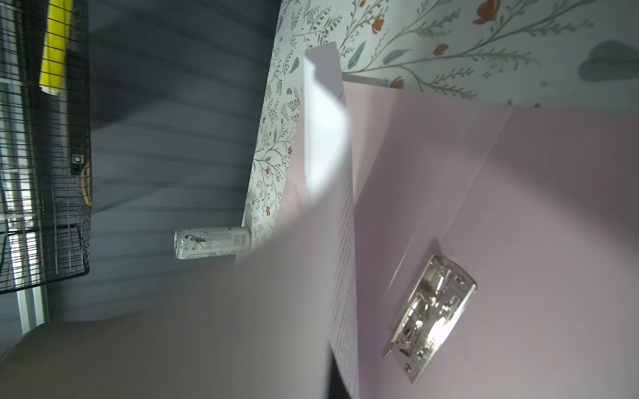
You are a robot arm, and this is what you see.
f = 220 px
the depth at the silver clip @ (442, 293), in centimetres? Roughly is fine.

17 cm

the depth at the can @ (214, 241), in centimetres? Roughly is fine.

46 cm

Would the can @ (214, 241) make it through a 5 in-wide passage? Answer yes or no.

Yes

